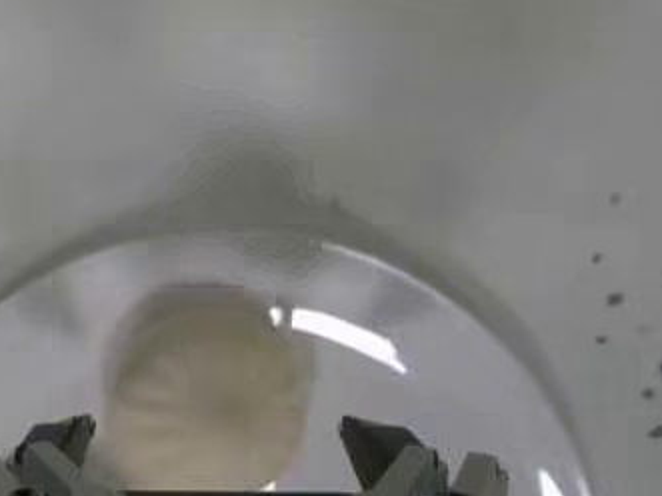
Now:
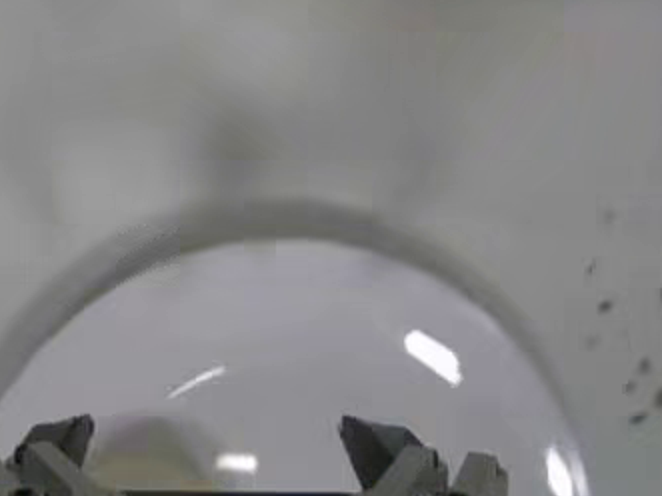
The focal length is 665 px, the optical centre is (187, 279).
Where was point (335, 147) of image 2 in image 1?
[294, 125]
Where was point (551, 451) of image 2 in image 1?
[555, 469]
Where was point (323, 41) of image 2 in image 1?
[277, 6]
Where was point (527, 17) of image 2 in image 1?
out of view
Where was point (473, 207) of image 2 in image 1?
[456, 189]
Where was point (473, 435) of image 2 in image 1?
[462, 452]
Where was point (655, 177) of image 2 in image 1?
out of view
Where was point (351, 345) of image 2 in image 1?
[316, 350]
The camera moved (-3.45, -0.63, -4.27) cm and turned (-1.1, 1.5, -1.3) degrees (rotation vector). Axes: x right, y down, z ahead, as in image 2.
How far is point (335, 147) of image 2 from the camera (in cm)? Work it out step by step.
Match in image 1: (294, 125)
Lens distortion: small
Without the rotation = (294, 125) rotated by (1.1, -1.5, 1.3) degrees = (280, 114)
Parallax in x = 280 − 335 = -55 px
Pixels from centre = 280 − 187 = 93 px
Depth = (focal length × move right − pixels from centre × move ahead) ÷ parallax = (665 × (-3.45) − 93 × (-4.27)) ÷ (-55) = (-2294.25 − (-397.11)) ÷ (-55) = -1897.14 ÷ (-55) = 34.5 cm
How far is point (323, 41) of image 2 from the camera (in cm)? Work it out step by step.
Match in image 1: (277, 6)
Lens distortion: small
Without the rotation = (277, 6) rotated by (1.1, -1.5, 1.3) degrees = (266, -6)
Parallax in x = 266 − 323 = -57 px
Pixels from centre = 266 − 187 = 79 px
Depth = (focal length × move right − pixels from centre × move ahead) ÷ parallax = (665 × (-3.45) − 79 × (-4.27)) ÷ (-57) = (-2294.25 − (-337.33)) ÷ (-57) = -1956.92 ÷ (-57) = 34.3 cm
